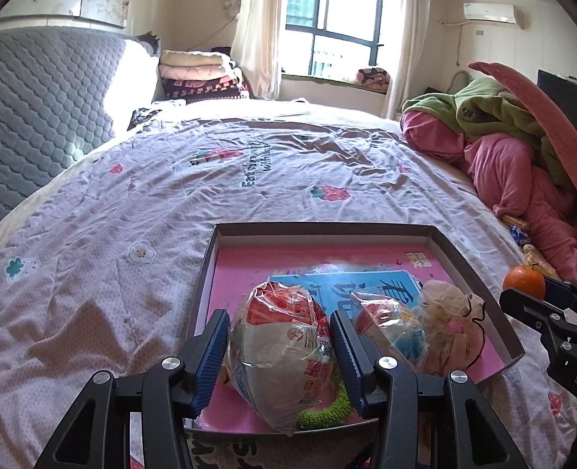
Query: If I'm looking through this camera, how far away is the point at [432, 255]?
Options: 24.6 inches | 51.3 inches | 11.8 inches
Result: 11.8 inches
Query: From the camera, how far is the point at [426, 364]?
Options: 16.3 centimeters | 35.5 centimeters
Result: 16.3 centimeters
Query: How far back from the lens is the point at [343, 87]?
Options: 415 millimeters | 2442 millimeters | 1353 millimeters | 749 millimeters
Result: 2442 millimeters
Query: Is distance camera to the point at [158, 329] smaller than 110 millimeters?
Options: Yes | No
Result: No
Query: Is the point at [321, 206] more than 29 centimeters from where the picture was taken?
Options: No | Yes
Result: Yes
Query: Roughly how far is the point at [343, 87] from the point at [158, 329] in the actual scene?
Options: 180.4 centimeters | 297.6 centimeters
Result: 297.6 centimeters
